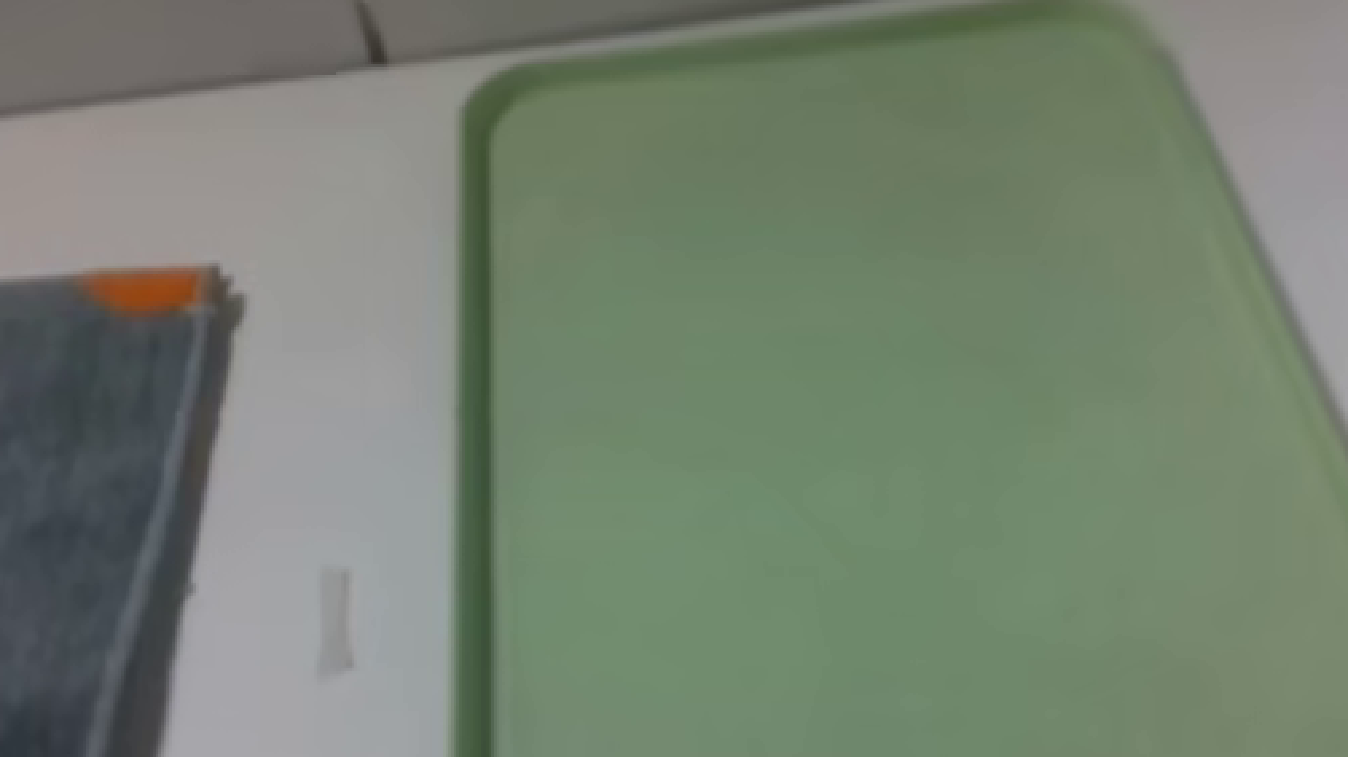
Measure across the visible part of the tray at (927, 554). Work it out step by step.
True size ≈ 26.6 cm
Opposite edges: (464, 513), (1331, 417)
Size in pixels = √((1331 - 464)² + (513 - 417)²) = 872 px
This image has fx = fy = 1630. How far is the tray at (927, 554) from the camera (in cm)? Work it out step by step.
Distance from the camera = focal length · true size / size in pixels = 1630 · 26.6 / 872 = 49.7 cm
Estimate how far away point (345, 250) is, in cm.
58.9
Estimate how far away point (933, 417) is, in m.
0.518
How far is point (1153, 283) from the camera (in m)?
0.548
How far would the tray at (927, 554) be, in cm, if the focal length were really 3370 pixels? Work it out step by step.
Distance from the camera = focal length · true size / size in pixels = 3370 · 26.6 / 872 = 102.8 cm
